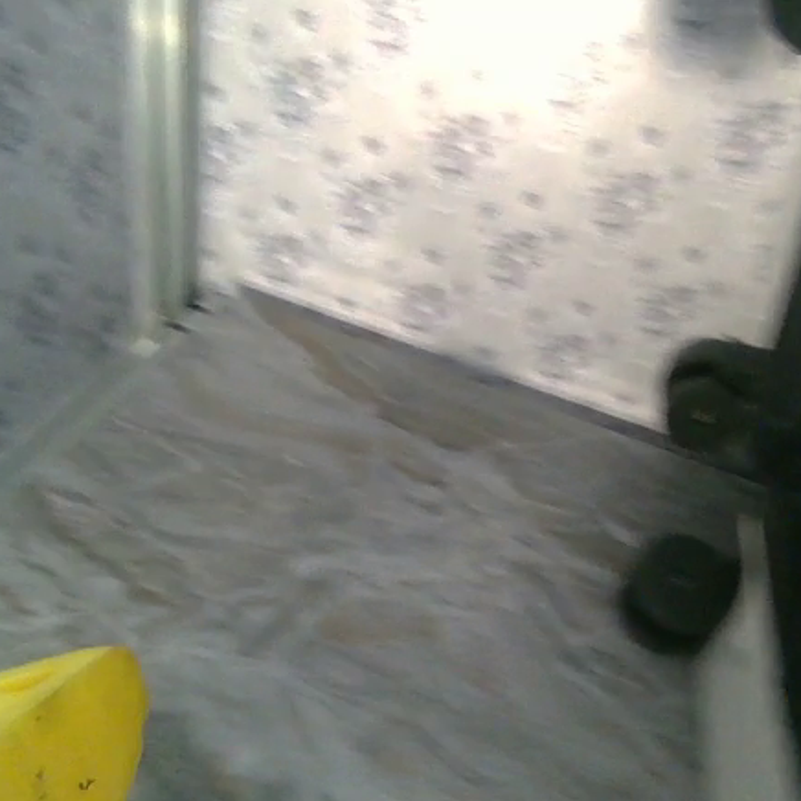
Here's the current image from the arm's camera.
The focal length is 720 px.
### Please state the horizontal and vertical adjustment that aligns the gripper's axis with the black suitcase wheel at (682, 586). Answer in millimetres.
104mm right, 190mm down

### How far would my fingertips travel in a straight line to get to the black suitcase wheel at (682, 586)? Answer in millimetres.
332mm

